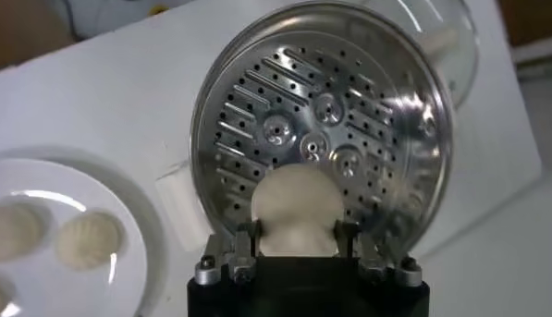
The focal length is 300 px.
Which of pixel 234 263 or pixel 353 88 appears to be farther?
pixel 353 88

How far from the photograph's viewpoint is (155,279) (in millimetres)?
486

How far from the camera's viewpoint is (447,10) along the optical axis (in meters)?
0.578

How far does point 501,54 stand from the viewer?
0.611 meters

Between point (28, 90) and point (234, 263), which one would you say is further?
point (28, 90)

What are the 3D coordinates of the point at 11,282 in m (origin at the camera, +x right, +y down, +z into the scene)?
(-0.376, 0.176, 0.439)

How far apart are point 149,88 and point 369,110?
0.327m

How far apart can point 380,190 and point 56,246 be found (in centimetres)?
46.9

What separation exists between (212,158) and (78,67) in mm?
270

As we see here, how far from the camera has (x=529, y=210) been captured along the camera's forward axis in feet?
1.987

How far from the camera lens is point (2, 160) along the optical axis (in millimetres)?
410

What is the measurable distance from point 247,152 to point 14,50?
3.715 ft

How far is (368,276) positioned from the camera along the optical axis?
14.7 cm

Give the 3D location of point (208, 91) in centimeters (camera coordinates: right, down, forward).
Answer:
(-6.7, -6.7, 30.2)

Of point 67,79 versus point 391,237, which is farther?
point 67,79

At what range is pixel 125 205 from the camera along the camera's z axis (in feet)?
1.462

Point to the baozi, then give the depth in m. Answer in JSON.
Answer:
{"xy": [297, 207], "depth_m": 0.233}

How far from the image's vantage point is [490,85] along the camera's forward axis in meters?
0.610
